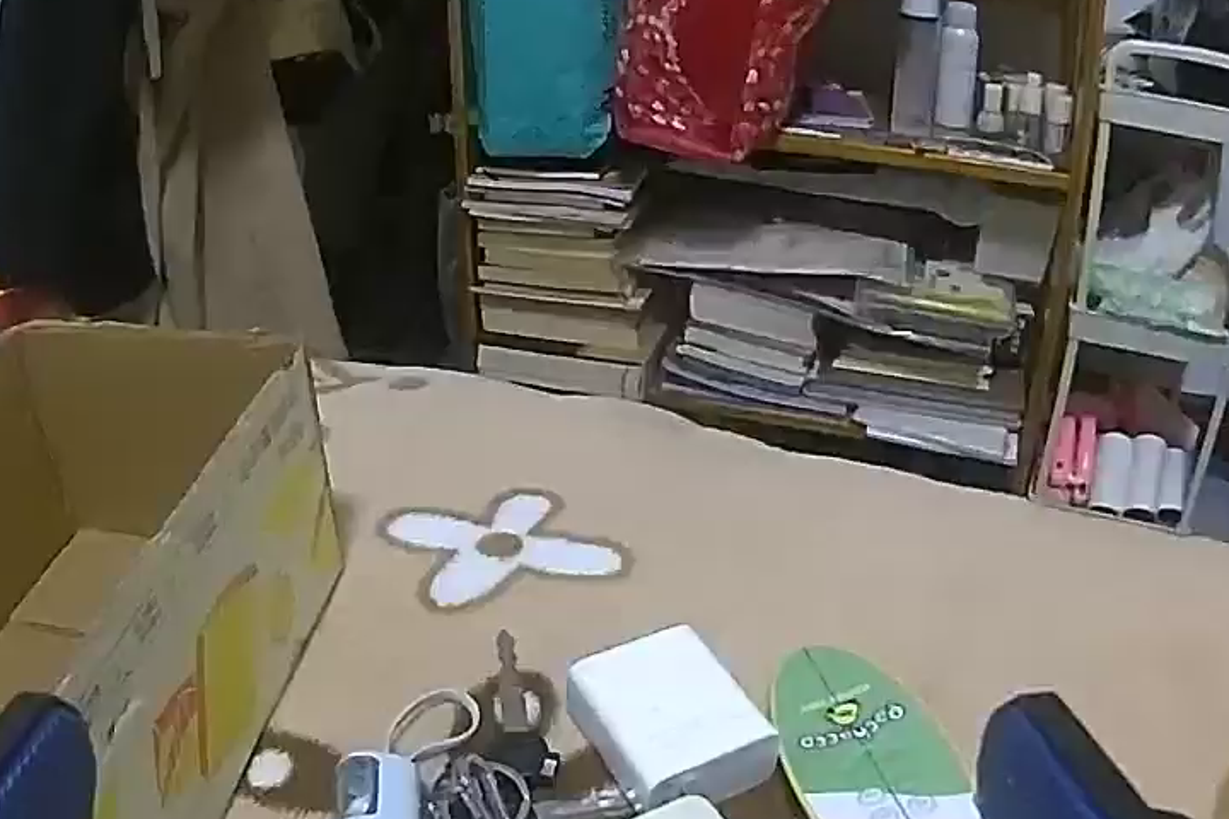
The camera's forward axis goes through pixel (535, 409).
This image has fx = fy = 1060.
Write the position of the green oval card relative to the camera as x, y, z, in centimeters, using the axes x right, y down, z forward.
Answer: 10.7, 12.9, 30.9
In centimeters, what is the displacement from the camera's optical center to the white charger? Use the axes x right, y down, z forward.
Answer: 4.4, 10.7, 34.3
